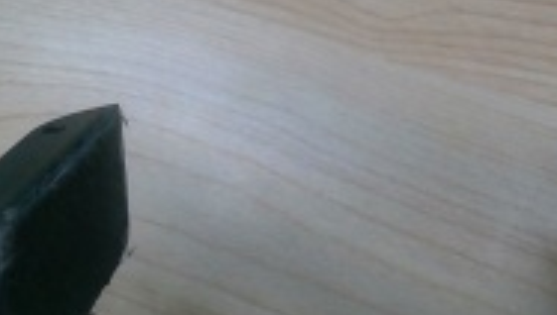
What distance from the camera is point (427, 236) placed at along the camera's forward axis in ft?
0.377

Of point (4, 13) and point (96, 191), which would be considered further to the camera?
point (4, 13)

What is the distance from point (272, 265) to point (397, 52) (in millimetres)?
52

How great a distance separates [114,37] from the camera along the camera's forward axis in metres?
0.145

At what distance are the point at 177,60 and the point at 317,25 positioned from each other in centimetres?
3.1

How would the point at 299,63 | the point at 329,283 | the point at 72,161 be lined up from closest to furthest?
the point at 72,161 < the point at 329,283 < the point at 299,63

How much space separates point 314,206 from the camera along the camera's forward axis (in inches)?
4.74

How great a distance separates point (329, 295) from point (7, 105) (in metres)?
0.080

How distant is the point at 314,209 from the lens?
0.120 m

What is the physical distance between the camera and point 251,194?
0.404ft

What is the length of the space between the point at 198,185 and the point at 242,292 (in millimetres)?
23

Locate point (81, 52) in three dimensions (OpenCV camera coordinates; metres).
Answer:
(-0.043, -0.024, 0.144)

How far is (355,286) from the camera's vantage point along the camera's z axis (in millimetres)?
113

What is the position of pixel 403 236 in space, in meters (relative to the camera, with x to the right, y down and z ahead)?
(0.023, 0.014, 0.116)

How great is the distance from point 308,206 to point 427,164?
0.078 ft

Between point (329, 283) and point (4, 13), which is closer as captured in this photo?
point (329, 283)

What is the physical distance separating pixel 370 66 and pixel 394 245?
0.039 metres

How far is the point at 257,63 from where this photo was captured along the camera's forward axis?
13.7 cm

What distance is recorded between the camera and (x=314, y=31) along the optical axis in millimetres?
140

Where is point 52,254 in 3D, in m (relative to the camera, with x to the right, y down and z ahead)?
(-0.025, 0.011, 0.074)

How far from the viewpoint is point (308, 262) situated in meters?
0.116

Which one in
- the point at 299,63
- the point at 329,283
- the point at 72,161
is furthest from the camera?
the point at 299,63

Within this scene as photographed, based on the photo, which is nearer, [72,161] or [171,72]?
[72,161]
